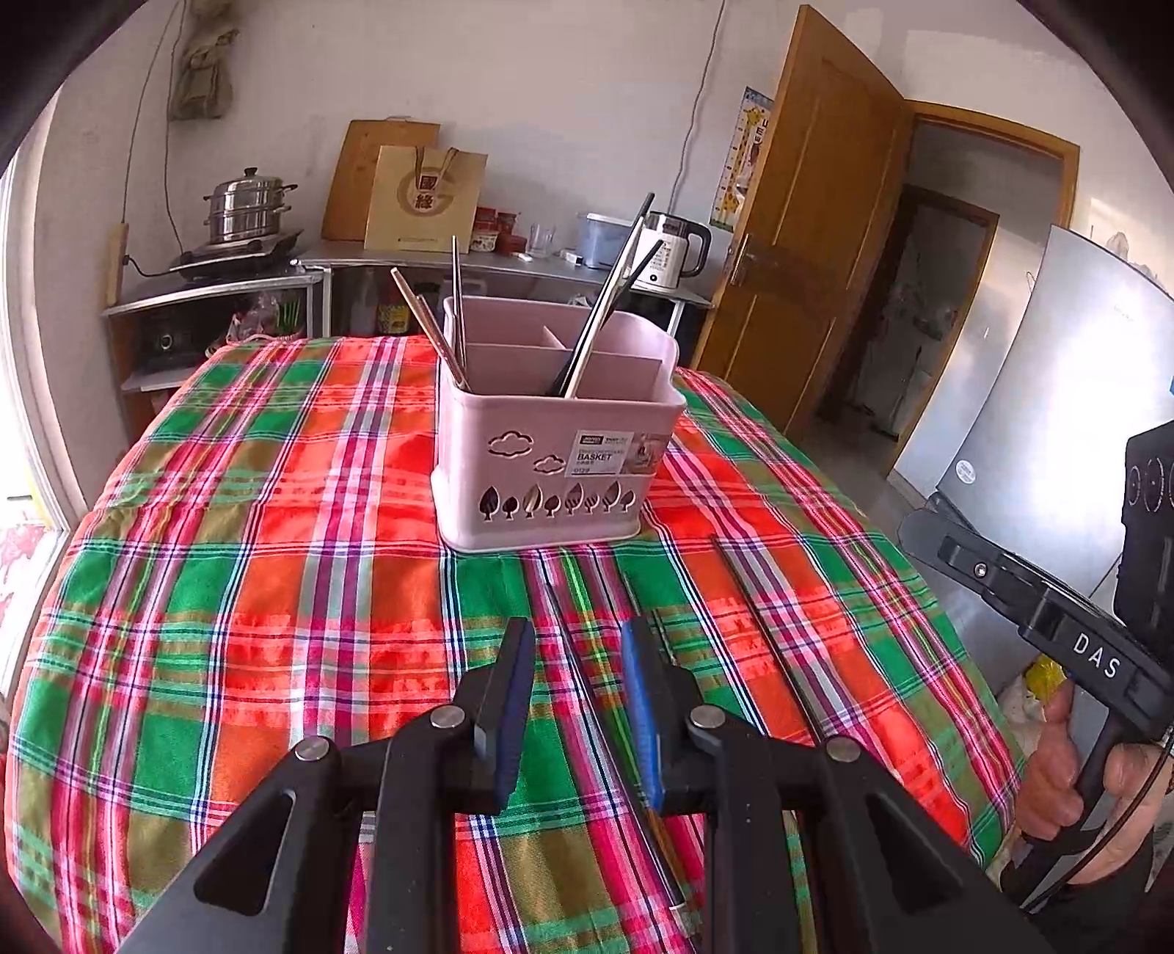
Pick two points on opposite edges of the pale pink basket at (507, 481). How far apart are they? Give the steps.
True size ≈ 17.1 cm
Edges: (550, 545), (568, 305)
Apparent size = √((568 − 550)² + (545 − 305)²) = 241 px
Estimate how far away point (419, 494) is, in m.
0.313
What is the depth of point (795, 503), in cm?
43.2
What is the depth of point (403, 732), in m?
0.072
